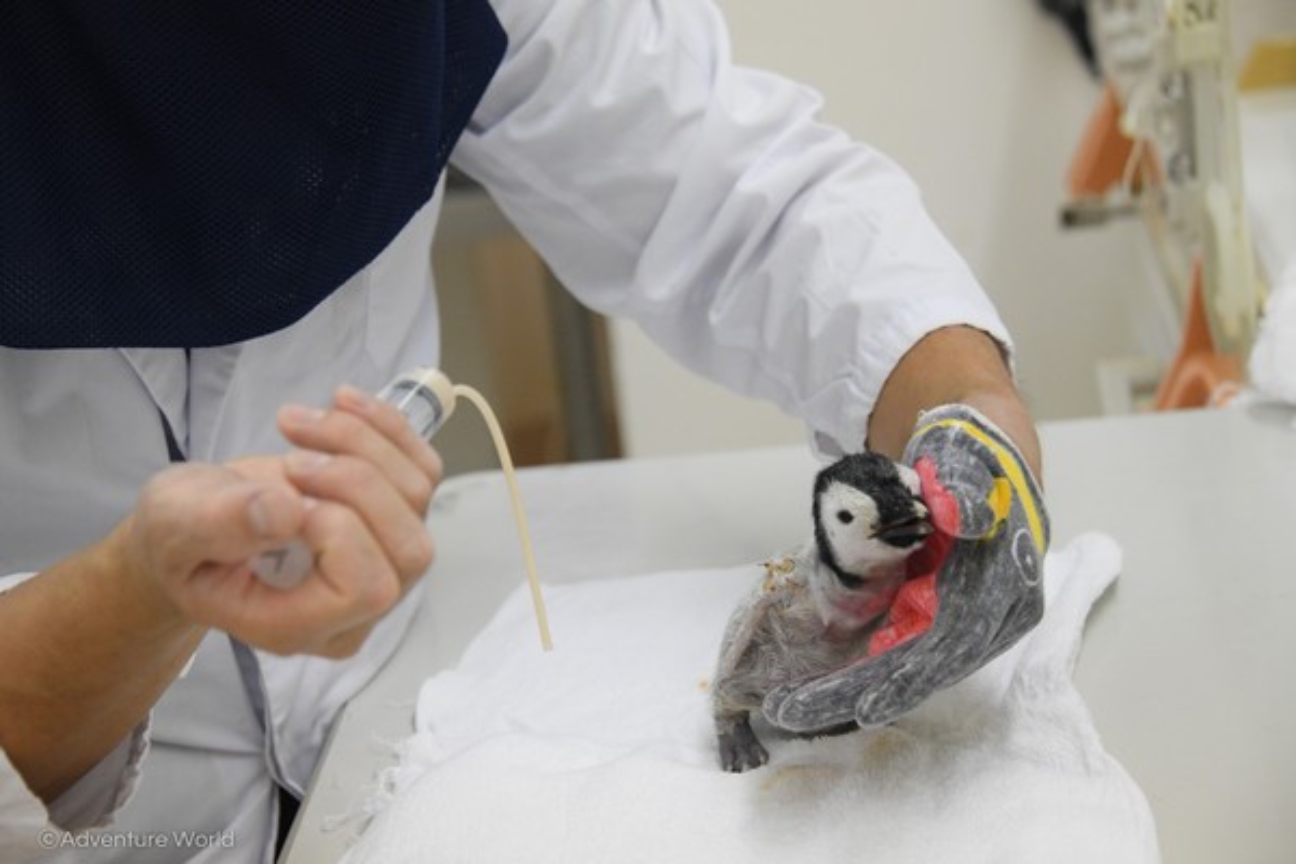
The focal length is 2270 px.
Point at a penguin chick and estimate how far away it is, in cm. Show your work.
Pixel: (819, 595)
Edges: (720, 761), (906, 465)
Apparent size = √((906 − 720)² + (761 − 465)²) = 350 px
Physical size ≈ 15.5 cm
Distance from the camera = focal length × physical size ÷ apparent size = 2270 × 15.5 ÷ 350 = 100.5 cm
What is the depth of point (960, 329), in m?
1.221
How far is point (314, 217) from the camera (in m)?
1.148
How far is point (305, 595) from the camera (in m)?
0.862
